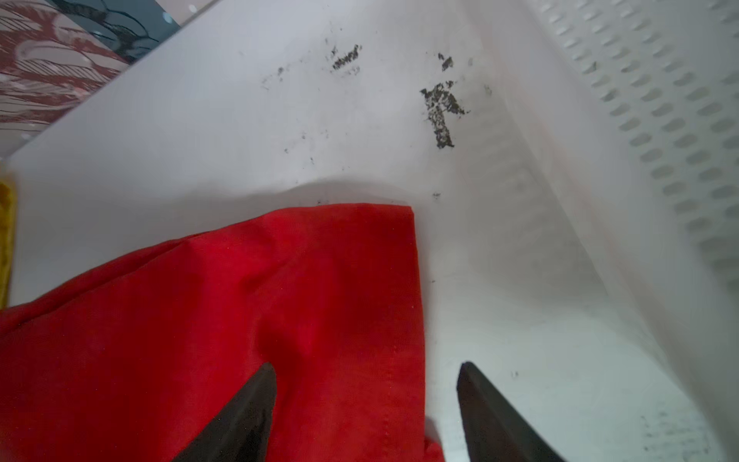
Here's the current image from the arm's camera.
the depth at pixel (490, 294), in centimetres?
15.4 cm, roughly.
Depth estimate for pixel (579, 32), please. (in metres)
About 0.158 m from the camera.
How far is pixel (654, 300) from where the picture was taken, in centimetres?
Roughly 13.1 cm.
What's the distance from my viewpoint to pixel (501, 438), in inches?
The camera is 2.6 in from pixel (501, 438).
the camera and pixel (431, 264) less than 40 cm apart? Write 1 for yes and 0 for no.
1
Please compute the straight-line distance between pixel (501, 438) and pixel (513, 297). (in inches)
Just about 3.9 in.
